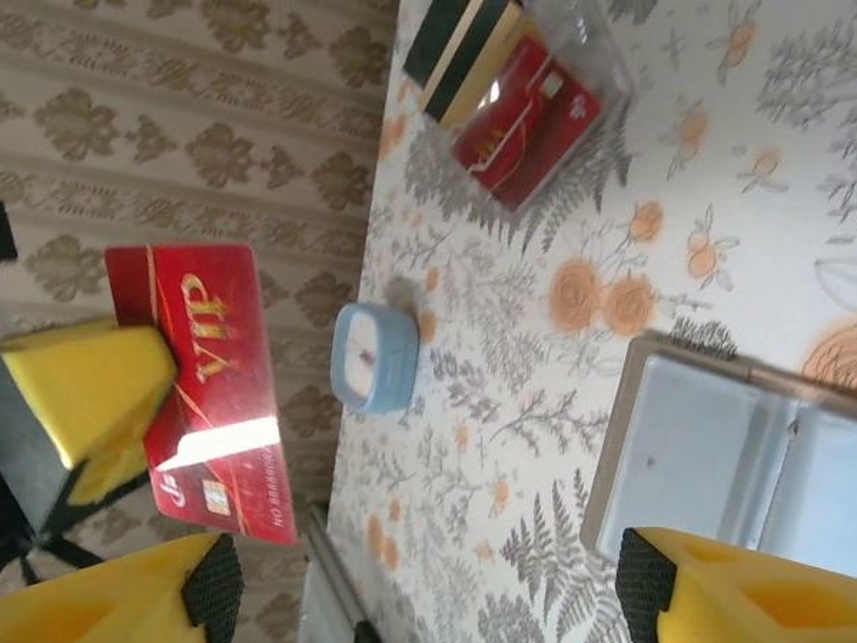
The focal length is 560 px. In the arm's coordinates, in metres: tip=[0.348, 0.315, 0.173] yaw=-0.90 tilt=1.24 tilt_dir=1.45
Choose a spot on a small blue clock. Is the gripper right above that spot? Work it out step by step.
Small blue clock: pixel (376, 337)
Going straight down, the gripper lands: right of the picture
Offset right in the picture ~ -0.317 m
Offset up in the picture ~ 0.148 m
Picture right, in the arm's axes = (cos(yaw), sin(yaw)) = (cos(-0.90), sin(-0.90)) = (0.622, -0.783)
Picture up, in the arm's axes = (-sin(yaw), cos(yaw)) = (0.783, 0.622)
Move = offset right * picture right + offset up * picture up = -0.317 * (0.622, -0.783) + 0.148 * (0.783, 0.622) = (-0.081, 0.340) m
New position = tip + move = (0.348, 0.315) + (-0.081, 0.340) = (0.267, 0.655) m
Length of the move = sqrt((-0.081)**2 + 0.340**2) = 0.350 m
Lined up (within 0.02 m)? 0.350 >= 0.02, so no
